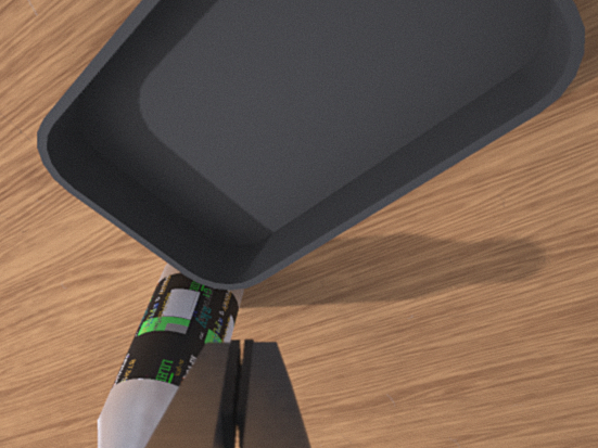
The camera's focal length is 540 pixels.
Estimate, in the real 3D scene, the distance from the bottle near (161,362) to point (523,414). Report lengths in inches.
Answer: 10.1 inches
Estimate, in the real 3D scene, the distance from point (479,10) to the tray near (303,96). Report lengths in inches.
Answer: 3.0 inches
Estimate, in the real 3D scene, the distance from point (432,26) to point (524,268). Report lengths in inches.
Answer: 5.6 inches
